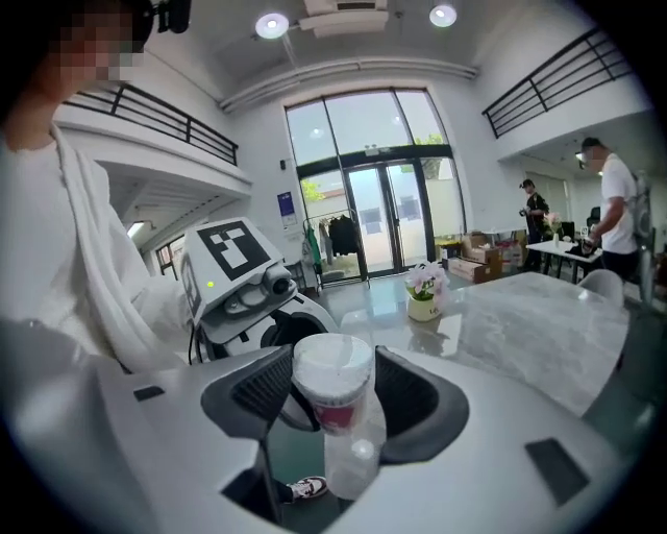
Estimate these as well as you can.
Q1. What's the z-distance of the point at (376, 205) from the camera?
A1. 10.0 feet

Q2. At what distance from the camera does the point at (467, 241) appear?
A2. 8.2 feet

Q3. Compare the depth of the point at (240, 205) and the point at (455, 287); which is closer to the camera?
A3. The point at (455, 287)

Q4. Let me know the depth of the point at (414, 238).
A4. 10.2 feet

